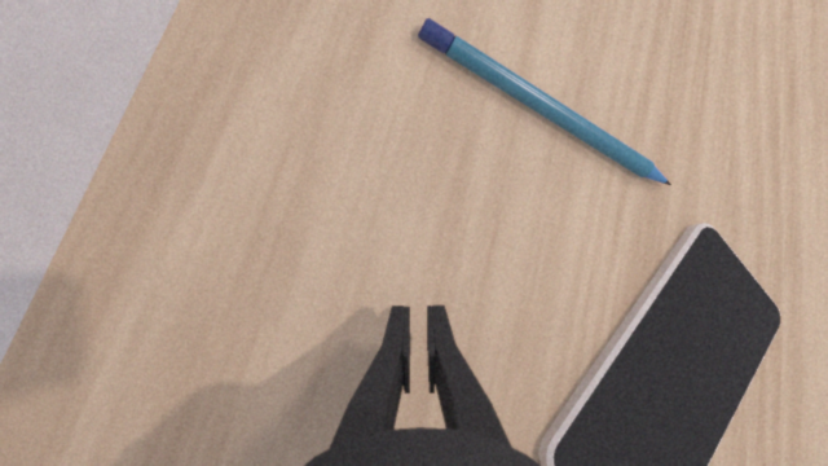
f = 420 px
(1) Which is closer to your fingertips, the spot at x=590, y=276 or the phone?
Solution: The spot at x=590, y=276
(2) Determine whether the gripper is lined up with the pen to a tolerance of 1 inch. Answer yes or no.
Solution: No
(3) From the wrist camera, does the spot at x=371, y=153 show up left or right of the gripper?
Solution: Left
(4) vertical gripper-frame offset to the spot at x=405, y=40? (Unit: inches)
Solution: 3.5 inches up
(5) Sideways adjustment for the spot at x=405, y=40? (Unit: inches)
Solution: 0.2 inches to the left
